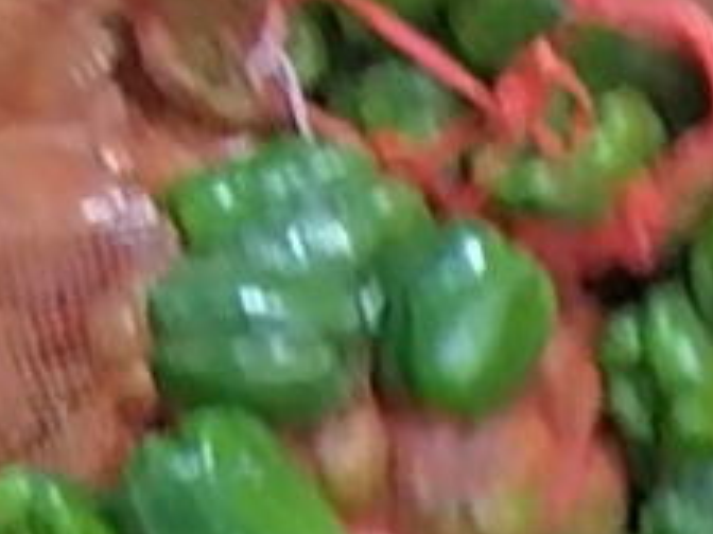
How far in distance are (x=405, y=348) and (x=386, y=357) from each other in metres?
0.010

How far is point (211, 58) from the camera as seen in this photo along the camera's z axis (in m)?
0.988

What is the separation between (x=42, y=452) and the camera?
0.955 m

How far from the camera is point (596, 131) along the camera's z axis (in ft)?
3.095

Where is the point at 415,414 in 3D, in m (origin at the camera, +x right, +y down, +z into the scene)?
(0.028, 0.071, 0.928)

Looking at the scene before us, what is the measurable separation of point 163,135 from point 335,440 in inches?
8.25

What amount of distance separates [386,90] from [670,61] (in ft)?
0.480

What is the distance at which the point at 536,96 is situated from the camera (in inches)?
36.87

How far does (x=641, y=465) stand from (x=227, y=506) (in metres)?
0.286

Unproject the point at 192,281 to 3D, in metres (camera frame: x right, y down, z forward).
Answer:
(-0.076, 0.007, 0.902)

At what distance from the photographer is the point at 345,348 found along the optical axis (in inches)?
35.37

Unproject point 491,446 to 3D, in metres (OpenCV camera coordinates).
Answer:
(0.066, 0.088, 0.947)

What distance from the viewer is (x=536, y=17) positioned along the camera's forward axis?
0.936 m

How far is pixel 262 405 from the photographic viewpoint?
88.7cm

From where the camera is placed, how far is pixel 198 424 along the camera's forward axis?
33.96 inches

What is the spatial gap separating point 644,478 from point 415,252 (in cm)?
19.7

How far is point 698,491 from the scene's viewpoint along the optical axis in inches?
39.89
